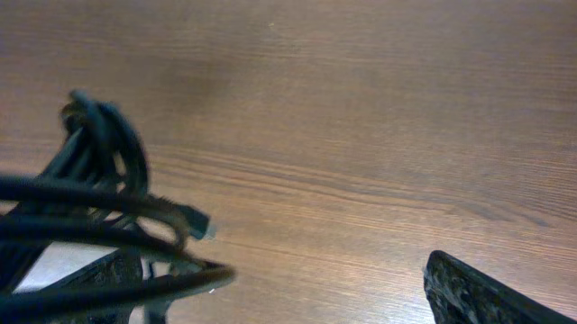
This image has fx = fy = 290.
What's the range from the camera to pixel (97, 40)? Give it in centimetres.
43.4 cm.
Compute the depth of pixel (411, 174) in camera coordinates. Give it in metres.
0.342 m.
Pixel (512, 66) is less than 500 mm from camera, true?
Yes.
